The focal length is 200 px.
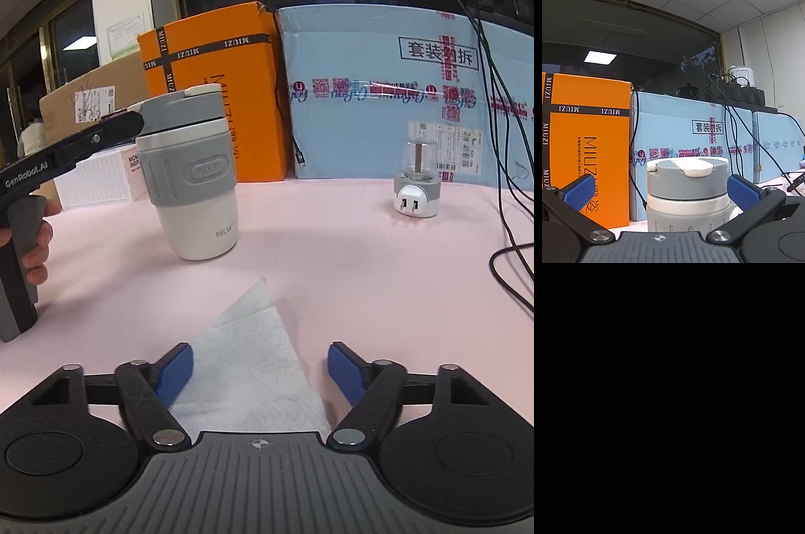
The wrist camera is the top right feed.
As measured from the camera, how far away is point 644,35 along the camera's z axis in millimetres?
2770

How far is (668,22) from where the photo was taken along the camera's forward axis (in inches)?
100.33

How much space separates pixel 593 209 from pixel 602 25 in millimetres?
2617

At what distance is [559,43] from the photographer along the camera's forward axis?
2292 millimetres

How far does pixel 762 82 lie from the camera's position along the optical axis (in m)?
2.543

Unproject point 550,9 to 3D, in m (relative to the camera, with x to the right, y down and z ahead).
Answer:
(-1.399, -1.409, 1.734)

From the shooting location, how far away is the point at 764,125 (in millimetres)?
769

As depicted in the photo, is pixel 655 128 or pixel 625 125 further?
pixel 655 128

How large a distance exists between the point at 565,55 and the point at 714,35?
2304 mm

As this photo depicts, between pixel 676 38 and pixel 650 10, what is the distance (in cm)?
70.1

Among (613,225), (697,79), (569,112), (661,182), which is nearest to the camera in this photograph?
(661,182)

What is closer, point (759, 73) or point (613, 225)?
point (613, 225)

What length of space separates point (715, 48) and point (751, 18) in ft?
2.654

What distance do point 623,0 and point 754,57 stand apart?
6.382 feet

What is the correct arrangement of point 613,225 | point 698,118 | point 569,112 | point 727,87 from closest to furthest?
point 569,112 → point 613,225 → point 698,118 → point 727,87

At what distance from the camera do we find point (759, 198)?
0.333ft

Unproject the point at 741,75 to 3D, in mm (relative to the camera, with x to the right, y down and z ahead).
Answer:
(823, -671, 2327)

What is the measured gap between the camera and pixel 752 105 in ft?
2.429

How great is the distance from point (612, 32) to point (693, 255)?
296.2 cm

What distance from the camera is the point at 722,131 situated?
0.605 metres

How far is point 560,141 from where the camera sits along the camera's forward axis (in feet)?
1.007

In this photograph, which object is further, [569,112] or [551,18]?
[551,18]

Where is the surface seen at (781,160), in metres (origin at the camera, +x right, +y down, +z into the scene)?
(0.485, 0.129, 0.829)
